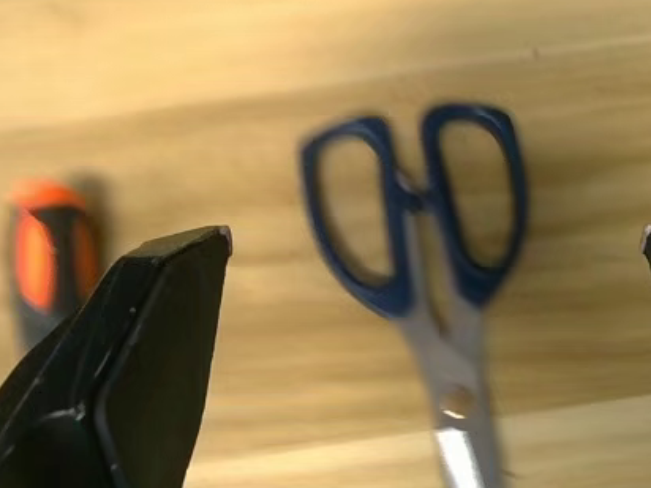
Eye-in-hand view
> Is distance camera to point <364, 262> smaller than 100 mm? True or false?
False.
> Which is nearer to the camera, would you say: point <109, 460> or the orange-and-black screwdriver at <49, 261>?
Point <109, 460>.
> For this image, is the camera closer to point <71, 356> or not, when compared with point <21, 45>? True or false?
True.
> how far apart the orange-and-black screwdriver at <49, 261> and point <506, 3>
195 mm.
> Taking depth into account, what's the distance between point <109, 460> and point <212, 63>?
210 mm.
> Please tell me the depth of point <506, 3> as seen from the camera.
239 mm.
